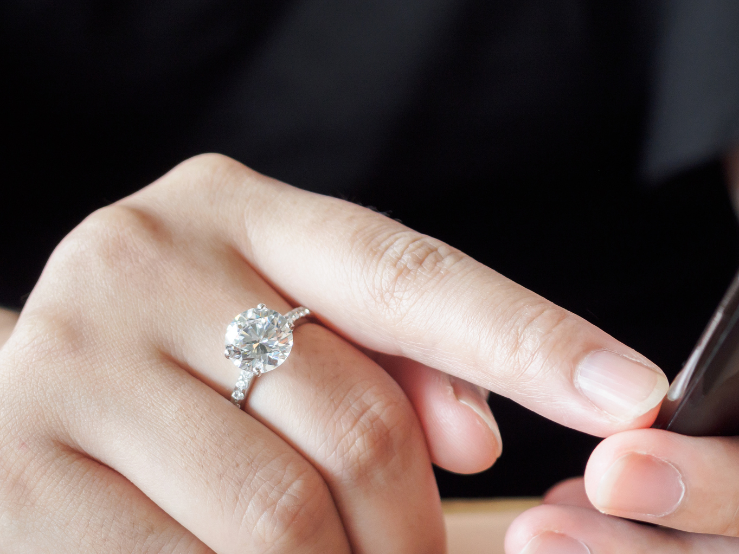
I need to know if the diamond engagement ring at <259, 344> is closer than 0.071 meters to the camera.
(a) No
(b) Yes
a
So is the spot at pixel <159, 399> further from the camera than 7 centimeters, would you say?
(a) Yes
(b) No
a
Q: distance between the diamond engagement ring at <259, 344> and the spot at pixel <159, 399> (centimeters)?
1.7 centimeters
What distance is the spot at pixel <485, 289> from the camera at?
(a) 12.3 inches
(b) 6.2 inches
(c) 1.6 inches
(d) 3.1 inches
b
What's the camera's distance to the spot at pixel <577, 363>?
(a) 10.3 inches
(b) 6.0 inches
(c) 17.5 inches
b
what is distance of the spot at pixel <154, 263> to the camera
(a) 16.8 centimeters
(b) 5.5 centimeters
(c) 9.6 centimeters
a
